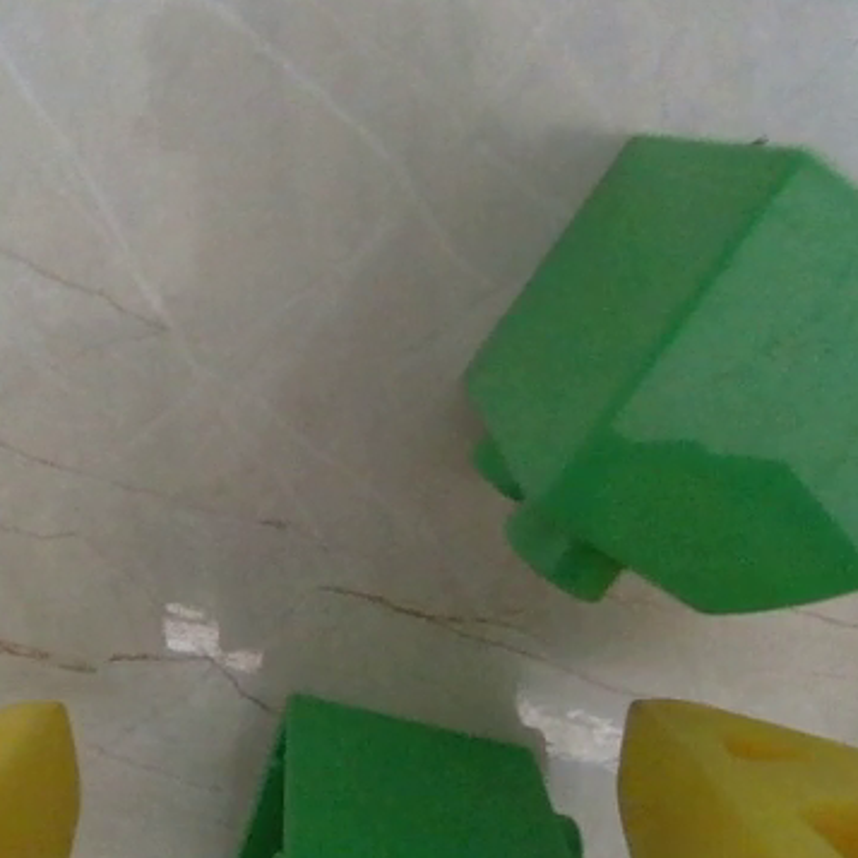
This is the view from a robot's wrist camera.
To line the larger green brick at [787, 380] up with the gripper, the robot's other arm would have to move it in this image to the left.
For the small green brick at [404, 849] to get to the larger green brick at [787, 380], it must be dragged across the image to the right.
